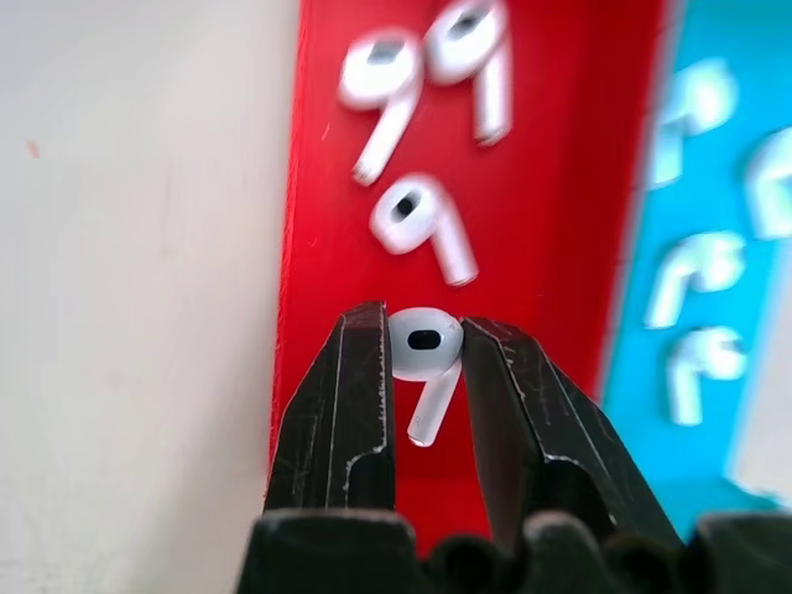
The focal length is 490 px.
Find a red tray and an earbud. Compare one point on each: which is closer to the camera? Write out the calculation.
Red tray: pixel (542, 197), depth ≈ 13.3 cm
Earbud: pixel (384, 67), depth ≈ 10.9 cm
Compare the depths: 10.9 < 13.3
Closer to the camera: earbud
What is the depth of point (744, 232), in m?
0.147
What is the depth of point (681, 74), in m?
0.129
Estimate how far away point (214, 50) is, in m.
0.116
